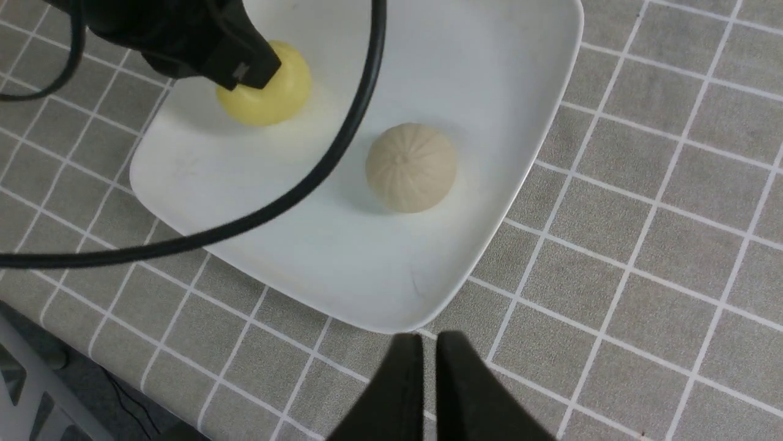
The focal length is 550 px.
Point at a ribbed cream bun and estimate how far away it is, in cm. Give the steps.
Pixel: (411, 167)
Edges: (364, 168), (458, 168)
Size in pixels = 458 − 364 = 94 px
Real size ≈ 5.4 cm
Depth = focal length × real size / size in pixels = 550 × 5.4 / 94 = 31.6 cm
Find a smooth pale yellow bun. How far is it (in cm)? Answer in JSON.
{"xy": [276, 101], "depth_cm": 34.0}
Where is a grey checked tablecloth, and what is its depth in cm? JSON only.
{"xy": [641, 244], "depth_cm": 30.5}
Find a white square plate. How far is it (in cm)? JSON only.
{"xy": [342, 263], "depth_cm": 34.0}
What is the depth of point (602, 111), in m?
0.327
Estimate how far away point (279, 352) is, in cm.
34.2
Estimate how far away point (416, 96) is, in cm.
35.3
